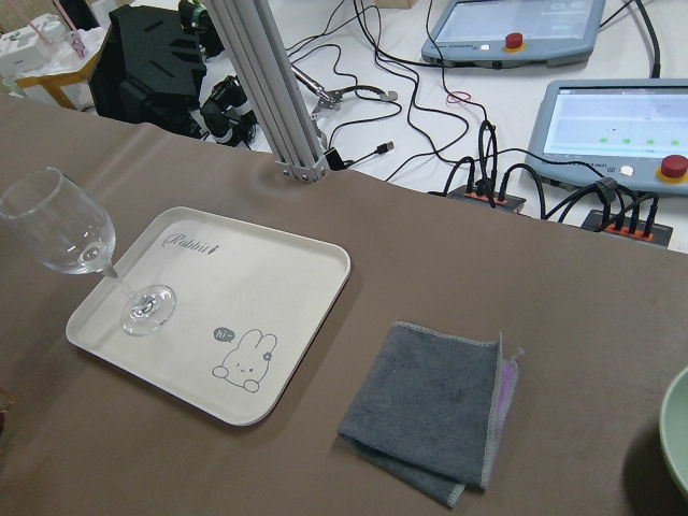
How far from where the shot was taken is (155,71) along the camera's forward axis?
3.087ft

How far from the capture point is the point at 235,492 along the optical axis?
0.433 meters

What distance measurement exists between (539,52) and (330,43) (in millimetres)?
468

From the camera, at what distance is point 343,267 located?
1.824ft

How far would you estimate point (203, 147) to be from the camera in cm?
77.9

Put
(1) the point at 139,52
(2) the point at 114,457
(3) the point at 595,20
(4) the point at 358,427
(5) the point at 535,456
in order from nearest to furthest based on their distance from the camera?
1. (5) the point at 535,456
2. (4) the point at 358,427
3. (2) the point at 114,457
4. (3) the point at 595,20
5. (1) the point at 139,52

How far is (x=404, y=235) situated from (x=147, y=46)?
0.715 m

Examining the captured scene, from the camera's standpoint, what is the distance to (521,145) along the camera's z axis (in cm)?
75.1

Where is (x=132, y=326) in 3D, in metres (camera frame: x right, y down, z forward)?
(-0.248, 0.082, 0.581)

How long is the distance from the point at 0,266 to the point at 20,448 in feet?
1.070

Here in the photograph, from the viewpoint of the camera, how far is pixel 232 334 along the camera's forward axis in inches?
21.19

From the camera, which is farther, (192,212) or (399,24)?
(399,24)

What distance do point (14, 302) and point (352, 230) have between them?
469mm

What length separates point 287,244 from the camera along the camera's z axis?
600mm

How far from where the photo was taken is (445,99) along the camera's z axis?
87.5 cm

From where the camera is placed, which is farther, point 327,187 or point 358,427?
point 327,187

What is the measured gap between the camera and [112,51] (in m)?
1.002

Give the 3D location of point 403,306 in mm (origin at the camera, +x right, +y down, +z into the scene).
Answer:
(60, 52, 507)

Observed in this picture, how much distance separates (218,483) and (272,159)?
17.09 inches

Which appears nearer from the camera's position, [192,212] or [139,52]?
[192,212]

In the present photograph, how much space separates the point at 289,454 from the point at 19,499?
0.911 ft

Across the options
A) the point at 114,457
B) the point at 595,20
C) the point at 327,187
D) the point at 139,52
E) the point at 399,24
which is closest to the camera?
the point at 114,457

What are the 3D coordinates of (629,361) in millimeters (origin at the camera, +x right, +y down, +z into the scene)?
(239, 89, 417)
